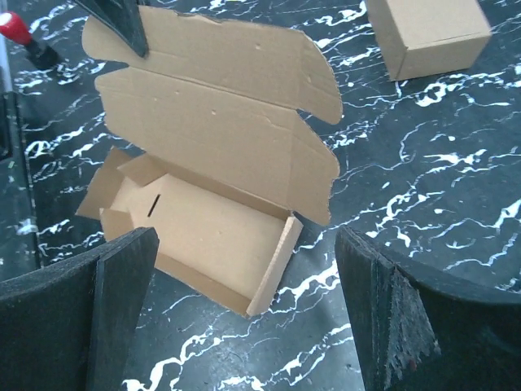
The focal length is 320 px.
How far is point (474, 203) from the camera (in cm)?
33.3
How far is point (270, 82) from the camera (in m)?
0.211
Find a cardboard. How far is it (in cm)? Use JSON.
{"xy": [234, 162], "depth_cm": 28.1}
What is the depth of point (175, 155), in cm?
32.3
